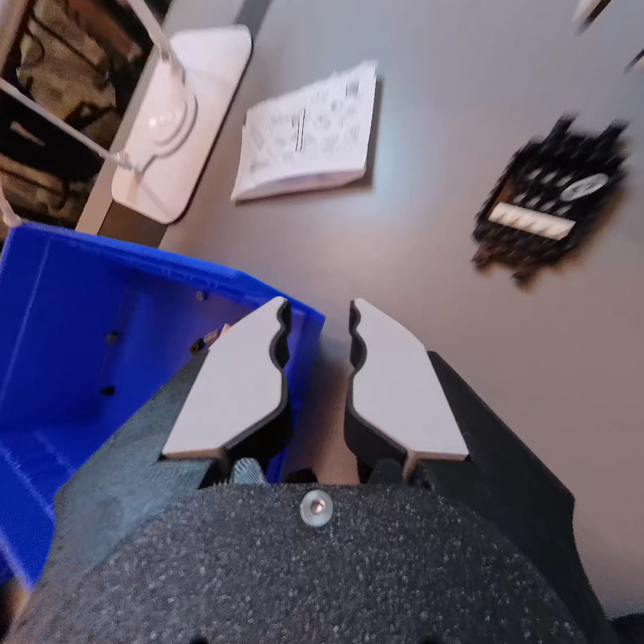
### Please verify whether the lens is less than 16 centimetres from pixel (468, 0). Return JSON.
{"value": false}

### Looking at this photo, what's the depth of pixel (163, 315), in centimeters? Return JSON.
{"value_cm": 29.7}

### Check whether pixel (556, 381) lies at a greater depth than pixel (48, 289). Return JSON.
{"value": false}

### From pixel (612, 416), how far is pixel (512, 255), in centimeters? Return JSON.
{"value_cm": 10.0}

